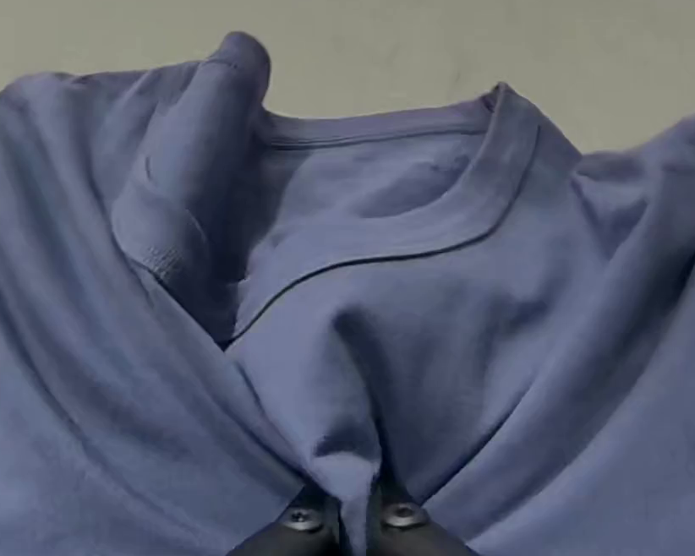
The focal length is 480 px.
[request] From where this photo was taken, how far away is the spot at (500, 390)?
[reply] 14 cm
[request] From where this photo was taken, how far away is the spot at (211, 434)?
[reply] 13 cm
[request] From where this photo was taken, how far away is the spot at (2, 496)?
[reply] 11 cm
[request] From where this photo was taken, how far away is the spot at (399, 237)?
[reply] 16 cm
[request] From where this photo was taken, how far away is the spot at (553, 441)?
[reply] 13 cm
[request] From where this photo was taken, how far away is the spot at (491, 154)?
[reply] 17 cm
